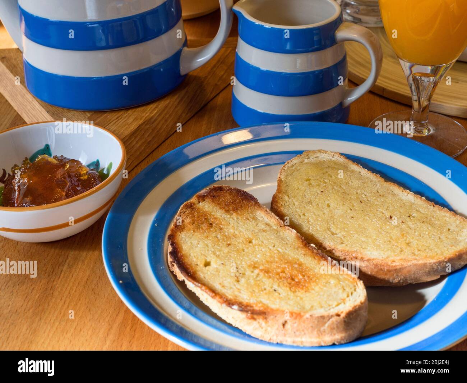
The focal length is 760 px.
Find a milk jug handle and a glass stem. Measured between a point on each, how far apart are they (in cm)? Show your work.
Milk jug handle: pixel (374, 56), depth ≈ 54.4 cm
Glass stem: pixel (421, 102), depth ≈ 57.0 cm
Offset in the image plane ≈ 5.0 cm
Depth offset = 57.0 - 54.4 = 2.6 cm
Distance = √(offset in the image plane² + depth offset²) = √(5.0² + 2.6²) = 5.6 cm
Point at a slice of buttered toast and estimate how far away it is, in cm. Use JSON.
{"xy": [262, 272], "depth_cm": 43.6}
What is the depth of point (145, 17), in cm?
53.3
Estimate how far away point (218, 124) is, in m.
0.60
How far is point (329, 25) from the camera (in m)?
0.52
